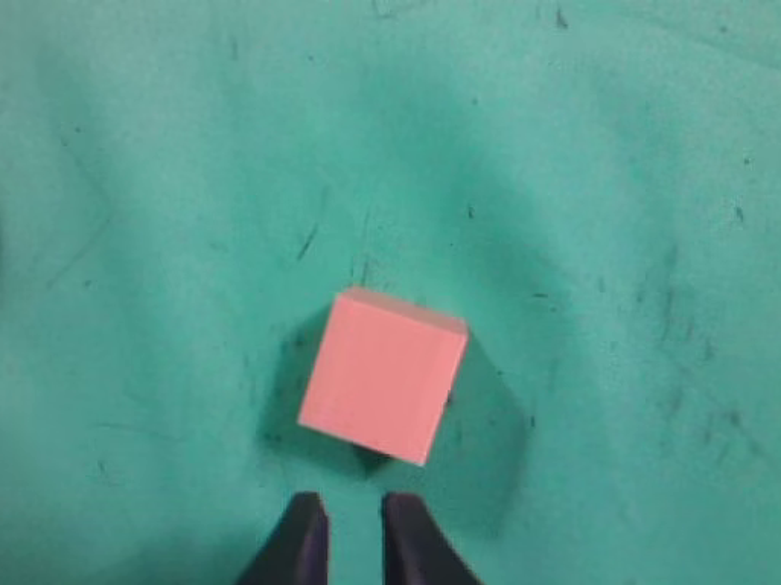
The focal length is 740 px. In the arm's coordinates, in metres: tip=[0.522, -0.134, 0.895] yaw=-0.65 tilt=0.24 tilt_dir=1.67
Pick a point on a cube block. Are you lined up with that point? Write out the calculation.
Cube block: pixel (382, 374)
Spot straight below the gripper: (378, 404)
Gap right in the image ≈ 0.001 m
Gap up in the image ≈ 0.007 m
Image right, in the arm's axes = (cos(yaw), sin(yaw)) = (cos(-0.65), sin(-0.65)) = (0.796, -0.605)
Image up, in the arm's axes = (-sin(yaw), cos(yaw)) = (0.605, 0.796)
Move = gap right × image right + gap up × image up = 0.001 × (0.796, -0.605) + 0.007 × (0.605, 0.796) = (0.005, 0.005) m
Target = tip + move = (0.522, -0.134) + (0.005, 0.005) = (0.527, -0.129) m
Length of the move = √(0.005² + 0.005²) = 0.007 m
Lined up (within 0.02 m)? 0.007 < 0.02, so yes
